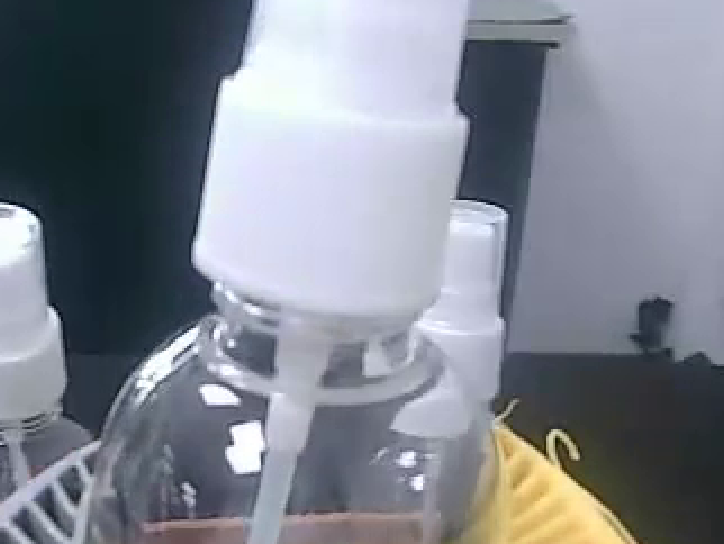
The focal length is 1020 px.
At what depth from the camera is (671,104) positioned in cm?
153.0

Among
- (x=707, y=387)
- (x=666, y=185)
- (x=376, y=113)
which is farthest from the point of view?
(x=666, y=185)

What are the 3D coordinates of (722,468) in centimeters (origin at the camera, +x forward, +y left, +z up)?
(44.7, -15.3, -8.4)

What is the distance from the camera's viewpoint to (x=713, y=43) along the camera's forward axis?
147.3 cm

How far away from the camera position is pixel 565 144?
5.282 ft

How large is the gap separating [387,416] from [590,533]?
0.080 feet

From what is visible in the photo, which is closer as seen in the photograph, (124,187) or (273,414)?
(273,414)

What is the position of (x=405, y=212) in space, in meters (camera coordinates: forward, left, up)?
(0.096, -0.004, 0.006)

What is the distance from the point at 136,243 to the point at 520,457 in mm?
504

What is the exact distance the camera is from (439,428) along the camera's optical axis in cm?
10.3

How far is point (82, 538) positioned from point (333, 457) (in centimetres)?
2.8

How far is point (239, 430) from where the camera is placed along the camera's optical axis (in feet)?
0.326

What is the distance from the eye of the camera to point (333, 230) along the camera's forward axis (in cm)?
9.4

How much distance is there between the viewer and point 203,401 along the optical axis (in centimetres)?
10.2

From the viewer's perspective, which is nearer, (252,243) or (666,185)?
(252,243)

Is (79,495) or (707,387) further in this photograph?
(707,387)

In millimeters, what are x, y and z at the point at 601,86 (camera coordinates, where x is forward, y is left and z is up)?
(1567, -355, 275)

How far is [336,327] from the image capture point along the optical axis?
98 mm

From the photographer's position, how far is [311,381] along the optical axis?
99 mm

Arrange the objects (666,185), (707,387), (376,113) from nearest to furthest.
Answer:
(376,113), (707,387), (666,185)

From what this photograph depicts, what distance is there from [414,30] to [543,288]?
5.288 ft

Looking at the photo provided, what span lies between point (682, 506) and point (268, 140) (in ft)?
1.202
